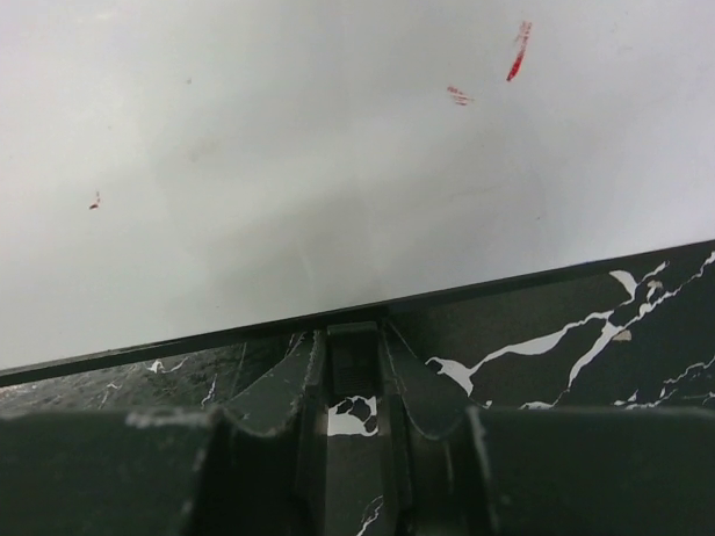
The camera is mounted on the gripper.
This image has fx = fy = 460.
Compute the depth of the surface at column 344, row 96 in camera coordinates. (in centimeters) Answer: The surface at column 344, row 96 sits about 12.9 cm away.
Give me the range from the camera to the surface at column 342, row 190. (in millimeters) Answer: Around 138 mm.
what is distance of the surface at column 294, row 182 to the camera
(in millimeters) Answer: The surface at column 294, row 182 sits about 135 mm away.
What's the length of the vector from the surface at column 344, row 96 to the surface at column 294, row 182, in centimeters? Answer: Looks like 2.8 cm.
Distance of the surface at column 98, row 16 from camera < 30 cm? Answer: Yes
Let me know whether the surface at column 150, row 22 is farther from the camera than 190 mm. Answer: No
